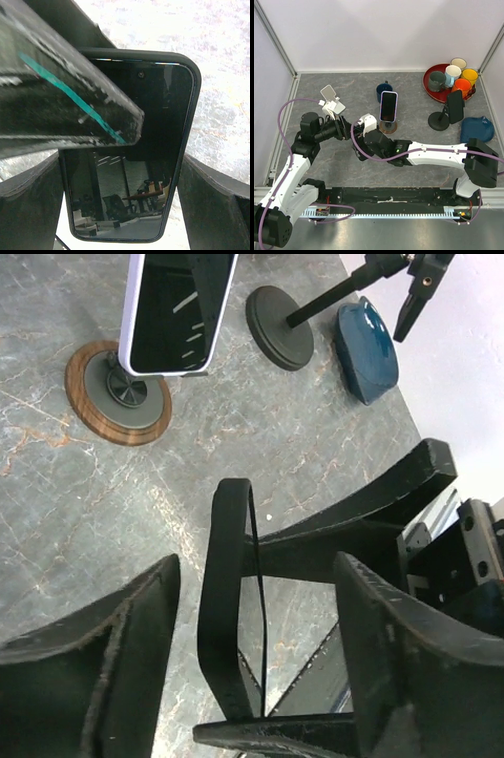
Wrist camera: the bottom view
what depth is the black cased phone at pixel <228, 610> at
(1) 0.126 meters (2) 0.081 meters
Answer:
1
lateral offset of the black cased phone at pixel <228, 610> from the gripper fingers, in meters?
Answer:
0.008 meters left
